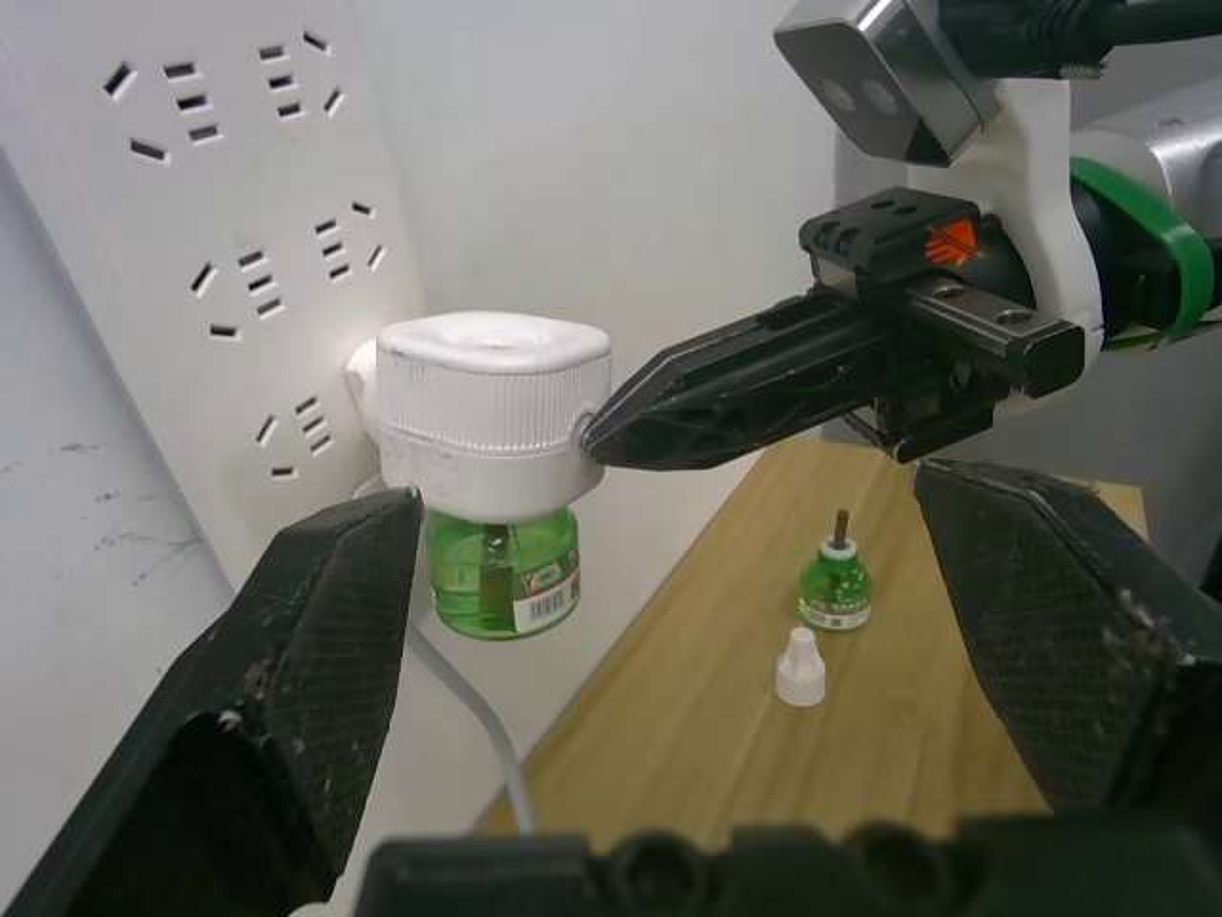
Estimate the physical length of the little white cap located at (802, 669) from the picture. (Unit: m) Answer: 0.044 m.
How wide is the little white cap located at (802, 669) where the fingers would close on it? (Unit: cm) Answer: It measures about 2.5 cm.
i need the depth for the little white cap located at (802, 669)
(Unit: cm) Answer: It's 40.1 cm away.
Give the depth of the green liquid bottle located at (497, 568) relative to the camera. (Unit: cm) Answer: Around 17.6 cm.
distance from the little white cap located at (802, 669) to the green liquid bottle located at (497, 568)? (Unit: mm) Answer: It's about 274 mm.
